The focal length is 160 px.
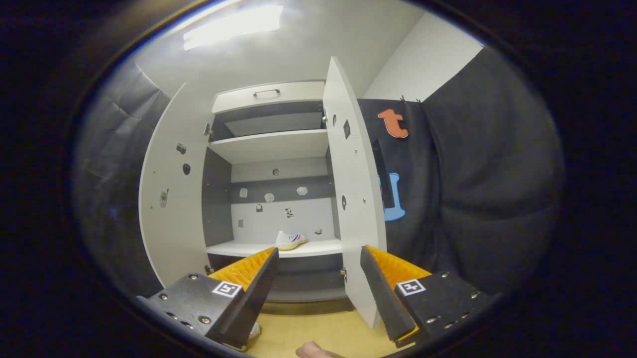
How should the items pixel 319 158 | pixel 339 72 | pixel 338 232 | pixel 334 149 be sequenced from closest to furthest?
pixel 339 72, pixel 334 149, pixel 338 232, pixel 319 158

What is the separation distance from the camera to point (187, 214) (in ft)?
1.134

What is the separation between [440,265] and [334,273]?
0.867 m

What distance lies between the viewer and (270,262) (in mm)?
118

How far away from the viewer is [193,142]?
39.8 centimetres

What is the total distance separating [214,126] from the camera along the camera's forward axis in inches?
21.06

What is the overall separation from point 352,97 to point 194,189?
1.776ft

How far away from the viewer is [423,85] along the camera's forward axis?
3.286 ft

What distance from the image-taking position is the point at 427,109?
3.253 ft

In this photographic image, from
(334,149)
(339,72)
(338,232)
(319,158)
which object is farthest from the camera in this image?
(319,158)

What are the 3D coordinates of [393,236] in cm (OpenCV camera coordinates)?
(44.8, 37.0, 84.1)

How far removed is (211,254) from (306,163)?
65.6cm

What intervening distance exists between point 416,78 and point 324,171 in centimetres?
154.6

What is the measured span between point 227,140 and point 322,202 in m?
0.539

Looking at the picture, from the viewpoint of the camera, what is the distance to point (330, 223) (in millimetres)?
754

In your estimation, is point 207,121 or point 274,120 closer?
point 207,121

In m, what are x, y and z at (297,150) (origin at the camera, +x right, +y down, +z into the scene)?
(-0.101, -0.169, 0.730)

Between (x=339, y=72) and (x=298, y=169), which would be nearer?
(x=339, y=72)

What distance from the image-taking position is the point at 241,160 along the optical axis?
75.0 centimetres

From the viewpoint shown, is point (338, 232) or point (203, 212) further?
point (338, 232)

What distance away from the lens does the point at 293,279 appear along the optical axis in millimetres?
553

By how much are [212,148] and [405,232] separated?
1.154 meters

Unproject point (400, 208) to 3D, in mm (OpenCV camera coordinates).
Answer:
(497, 177, 878)
